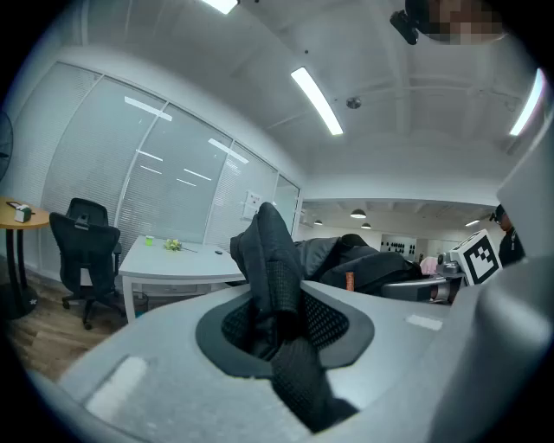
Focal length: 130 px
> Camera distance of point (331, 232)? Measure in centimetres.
Approximately 533.7 centimetres.
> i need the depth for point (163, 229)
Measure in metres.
Approximately 1.233 metres.
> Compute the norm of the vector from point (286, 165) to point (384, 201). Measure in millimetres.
Approximately 2200 millimetres.
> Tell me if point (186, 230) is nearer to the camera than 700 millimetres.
No.
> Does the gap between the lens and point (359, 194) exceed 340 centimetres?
No.
